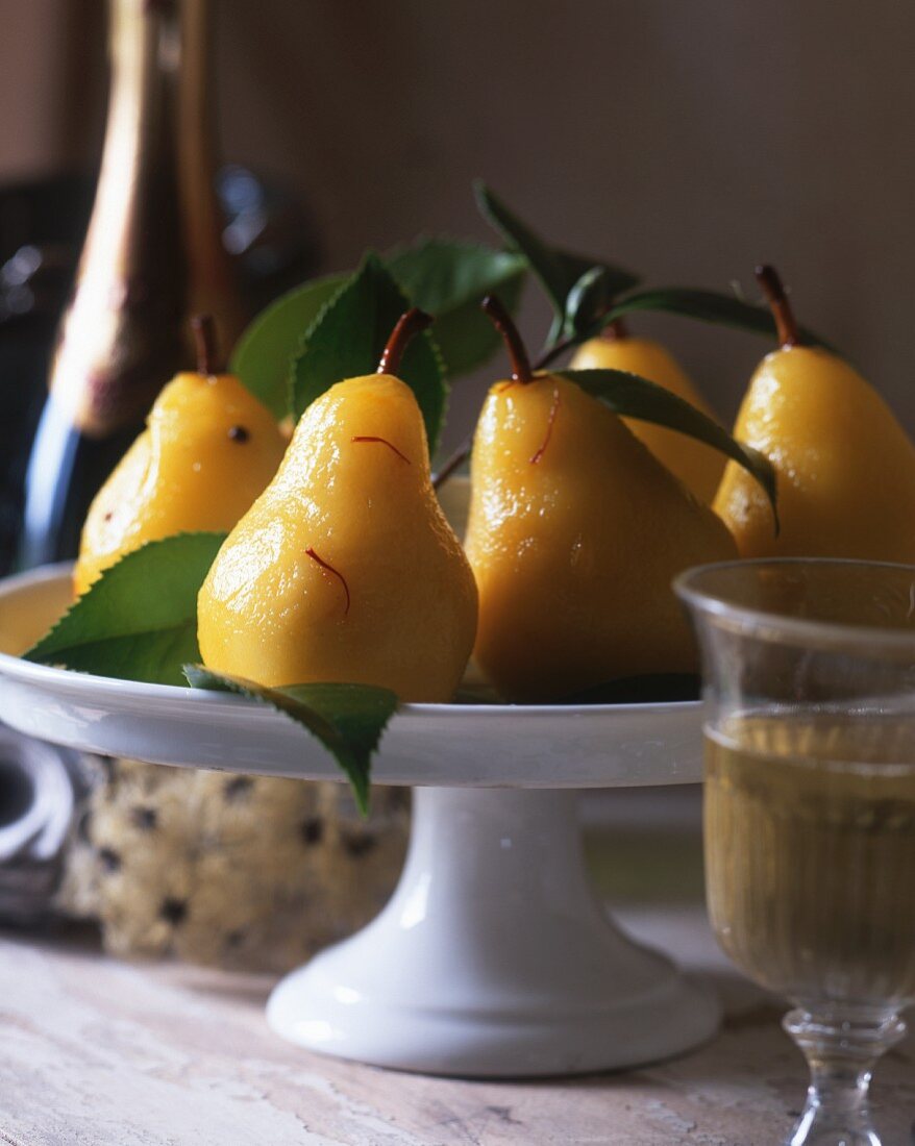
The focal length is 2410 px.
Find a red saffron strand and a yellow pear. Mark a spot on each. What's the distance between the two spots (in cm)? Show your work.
Red saffron strand: pixel (549, 426), depth ≈ 60.6 cm
Yellow pear: pixel (575, 541), depth ≈ 59.8 cm
Offset across the image ≈ 3.0 cm
Depth offset = 60.6 - 59.8 = 0.8 cm
Distance = √(offset across the image² + depth offset²) = √(3.0² + 0.8²) = 3.1 cm
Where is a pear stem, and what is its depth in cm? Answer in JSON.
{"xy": [510, 340], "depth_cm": 61.1}
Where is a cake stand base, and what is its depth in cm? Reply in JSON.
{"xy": [494, 955], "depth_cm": 68.8}
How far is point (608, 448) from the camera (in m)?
0.607
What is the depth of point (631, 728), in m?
0.565
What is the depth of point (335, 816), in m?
0.789
